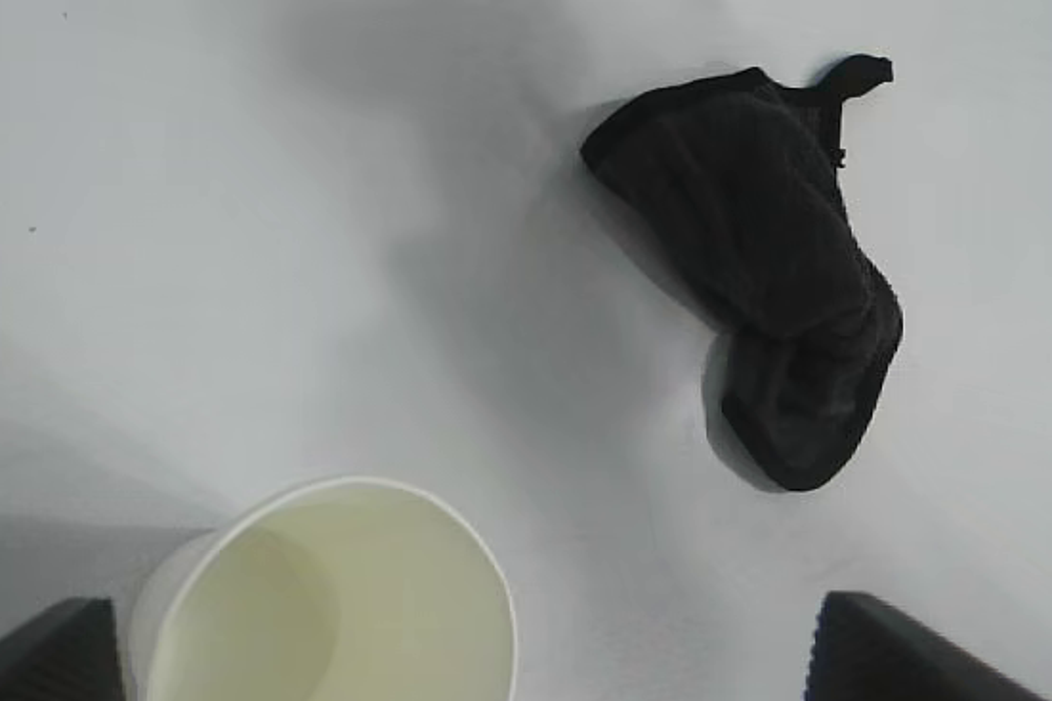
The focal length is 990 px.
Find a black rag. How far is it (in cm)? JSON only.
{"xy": [724, 161], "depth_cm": 30.7}
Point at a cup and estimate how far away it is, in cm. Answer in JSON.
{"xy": [321, 648], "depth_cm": 24.9}
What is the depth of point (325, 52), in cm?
26.5
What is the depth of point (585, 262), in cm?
30.2
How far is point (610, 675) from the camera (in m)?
0.292
